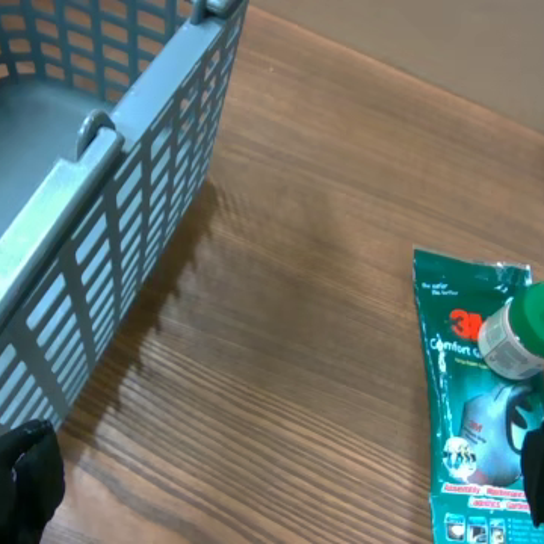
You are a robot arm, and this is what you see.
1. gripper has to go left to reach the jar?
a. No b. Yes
a. No
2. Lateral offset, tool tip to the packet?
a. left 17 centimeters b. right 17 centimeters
b. right 17 centimeters
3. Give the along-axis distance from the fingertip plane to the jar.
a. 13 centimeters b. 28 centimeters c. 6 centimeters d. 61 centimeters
b. 28 centimeters
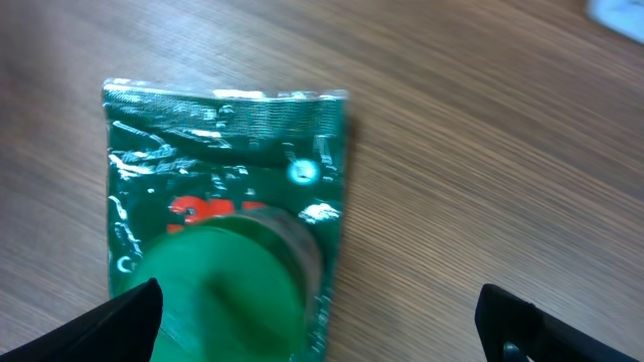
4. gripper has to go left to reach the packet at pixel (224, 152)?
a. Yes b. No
a. Yes
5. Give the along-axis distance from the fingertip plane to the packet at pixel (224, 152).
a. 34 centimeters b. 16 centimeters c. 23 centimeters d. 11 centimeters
d. 11 centimeters
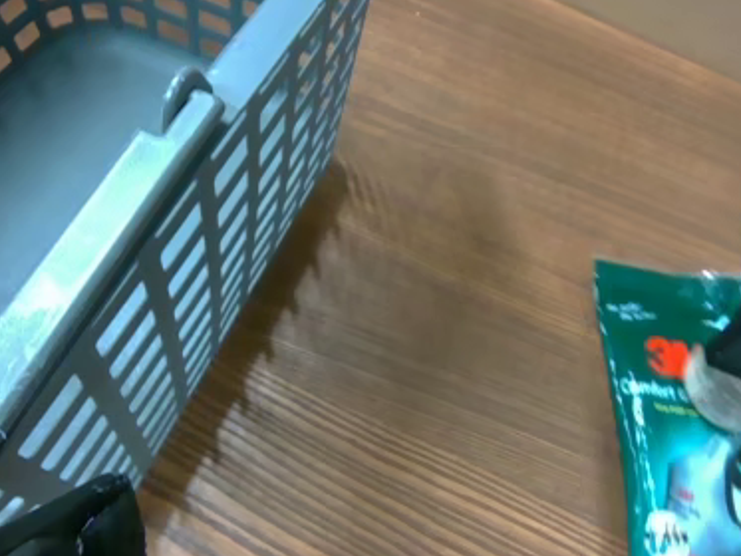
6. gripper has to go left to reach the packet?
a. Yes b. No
b. No
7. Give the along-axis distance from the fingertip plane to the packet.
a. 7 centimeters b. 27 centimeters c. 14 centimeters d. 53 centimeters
b. 27 centimeters
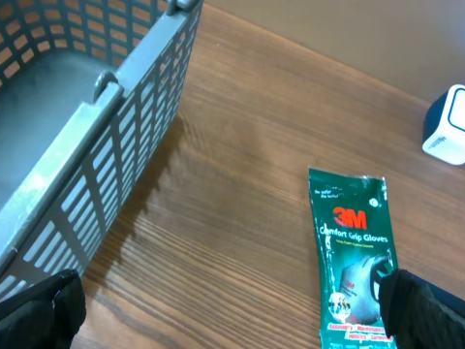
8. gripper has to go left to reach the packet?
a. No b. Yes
a. No
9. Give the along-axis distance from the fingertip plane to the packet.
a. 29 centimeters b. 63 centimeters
a. 29 centimeters
